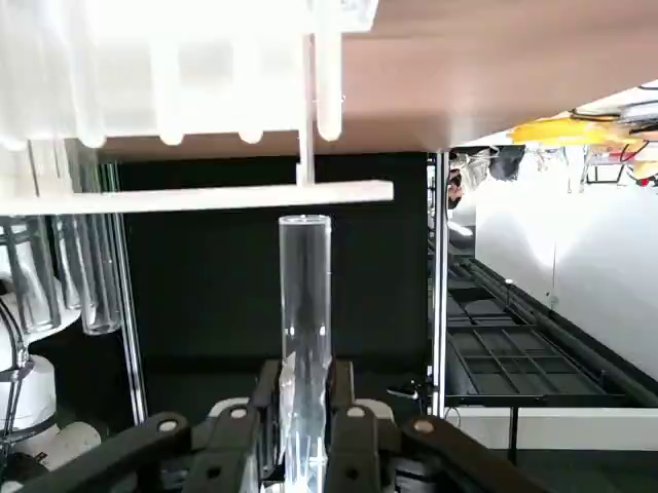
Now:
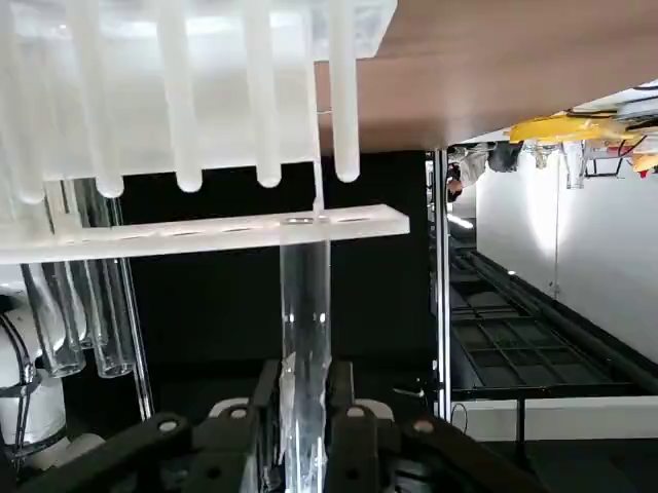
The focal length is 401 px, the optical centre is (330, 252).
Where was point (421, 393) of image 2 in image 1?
[414, 396]
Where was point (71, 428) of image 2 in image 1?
[62, 416]
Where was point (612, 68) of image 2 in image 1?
[616, 62]
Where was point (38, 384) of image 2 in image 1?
[30, 370]
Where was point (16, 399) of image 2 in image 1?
[8, 383]
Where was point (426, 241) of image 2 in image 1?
[425, 247]
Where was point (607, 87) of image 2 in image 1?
[610, 85]
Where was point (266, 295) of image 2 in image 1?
[263, 291]
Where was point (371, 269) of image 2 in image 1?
[369, 269]
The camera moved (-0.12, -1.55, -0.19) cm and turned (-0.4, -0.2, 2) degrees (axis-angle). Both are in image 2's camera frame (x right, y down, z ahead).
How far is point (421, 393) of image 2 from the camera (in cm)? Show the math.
Match in image 1: (414, 396)
Lens distortion: small
Without the rotation = (414, 396) rotated by (0.4, 0.2, -2) degrees = (420, 390)
Disparity in y = 390 − 393 = -3 px, too small to triangulate
Estimated depth ≈ 144.0 cm
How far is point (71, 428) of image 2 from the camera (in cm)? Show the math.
Match in image 1: (62, 416)
Lens distortion: small
Without the rotation = (62, 416) rotated by (0.4, 0.2, -2) degrees = (71, 422)
Disparity in y = 422 − 428 = -6 px, too small to triangulate
Estimated depth ≈ 92.0 cm
